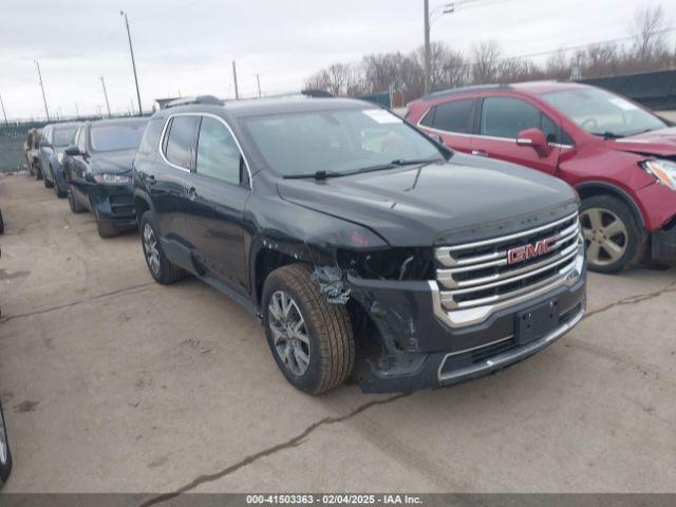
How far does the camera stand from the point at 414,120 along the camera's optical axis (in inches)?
286

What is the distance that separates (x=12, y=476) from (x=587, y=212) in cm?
507

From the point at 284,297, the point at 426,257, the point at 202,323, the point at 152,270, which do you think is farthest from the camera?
the point at 152,270

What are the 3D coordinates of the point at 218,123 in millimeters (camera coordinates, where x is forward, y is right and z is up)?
(4223, -923, 1005)

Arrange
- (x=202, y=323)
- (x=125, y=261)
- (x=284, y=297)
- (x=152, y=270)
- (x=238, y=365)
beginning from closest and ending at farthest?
(x=284, y=297)
(x=238, y=365)
(x=202, y=323)
(x=152, y=270)
(x=125, y=261)

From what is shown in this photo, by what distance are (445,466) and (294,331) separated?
1.16m

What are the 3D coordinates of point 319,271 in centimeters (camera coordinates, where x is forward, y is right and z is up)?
(306, -10, -10)

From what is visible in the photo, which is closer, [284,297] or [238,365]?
[284,297]

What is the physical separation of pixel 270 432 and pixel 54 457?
121 centimetres

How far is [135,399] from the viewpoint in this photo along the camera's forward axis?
11.8 ft

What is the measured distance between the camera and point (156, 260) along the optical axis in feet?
19.1

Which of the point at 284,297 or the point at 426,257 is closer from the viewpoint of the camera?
the point at 426,257

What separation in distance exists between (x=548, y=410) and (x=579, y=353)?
2.59 feet

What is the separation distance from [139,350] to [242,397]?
1.26 m

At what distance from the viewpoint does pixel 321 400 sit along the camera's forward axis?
3.43 meters

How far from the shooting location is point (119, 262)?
709 centimetres

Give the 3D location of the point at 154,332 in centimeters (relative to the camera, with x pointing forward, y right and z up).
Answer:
(469, -157, -67)

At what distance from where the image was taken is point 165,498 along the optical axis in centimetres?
270

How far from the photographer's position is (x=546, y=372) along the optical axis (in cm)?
356

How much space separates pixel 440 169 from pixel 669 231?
2.45 metres

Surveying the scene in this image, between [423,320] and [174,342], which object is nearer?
[423,320]

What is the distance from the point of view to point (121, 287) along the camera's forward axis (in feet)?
19.7

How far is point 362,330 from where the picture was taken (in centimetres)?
330
